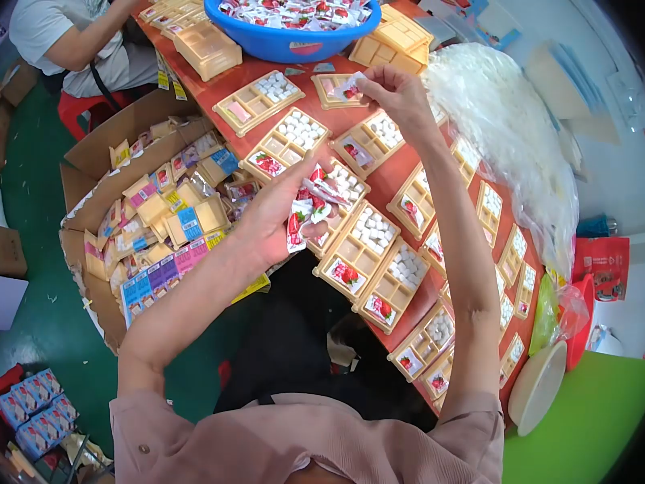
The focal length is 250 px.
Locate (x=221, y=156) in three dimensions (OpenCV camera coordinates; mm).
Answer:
(-221, -191, 491)

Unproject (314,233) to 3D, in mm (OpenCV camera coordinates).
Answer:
(-9, -10, 271)

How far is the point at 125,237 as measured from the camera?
0.471m

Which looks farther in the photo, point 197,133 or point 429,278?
point 197,133

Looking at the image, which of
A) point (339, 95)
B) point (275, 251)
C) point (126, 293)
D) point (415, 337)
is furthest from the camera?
point (126, 293)

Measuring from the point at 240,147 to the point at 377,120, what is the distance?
0.236m

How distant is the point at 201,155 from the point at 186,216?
13.9 cm

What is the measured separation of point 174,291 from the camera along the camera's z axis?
23.4 centimetres

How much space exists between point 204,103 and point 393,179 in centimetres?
34.4

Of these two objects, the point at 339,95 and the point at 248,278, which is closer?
the point at 248,278

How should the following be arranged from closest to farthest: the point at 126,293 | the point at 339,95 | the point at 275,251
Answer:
the point at 275,251
the point at 339,95
the point at 126,293

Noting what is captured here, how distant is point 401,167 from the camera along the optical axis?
0.396m

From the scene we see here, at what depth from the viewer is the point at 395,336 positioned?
0.373 meters

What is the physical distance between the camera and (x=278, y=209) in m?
0.238

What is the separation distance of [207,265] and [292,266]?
0.285 m

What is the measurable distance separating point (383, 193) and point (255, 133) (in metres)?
0.224

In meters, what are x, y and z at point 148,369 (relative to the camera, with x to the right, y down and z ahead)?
(-0.210, 0.157, 0.217)

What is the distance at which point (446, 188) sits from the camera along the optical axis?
272mm

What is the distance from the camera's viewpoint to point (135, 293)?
1.408 feet

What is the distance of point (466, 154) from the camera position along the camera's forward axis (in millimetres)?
431

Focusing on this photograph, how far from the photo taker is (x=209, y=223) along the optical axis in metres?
0.488

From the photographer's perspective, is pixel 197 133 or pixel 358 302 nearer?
pixel 358 302

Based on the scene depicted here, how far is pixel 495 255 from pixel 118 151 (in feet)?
3.886
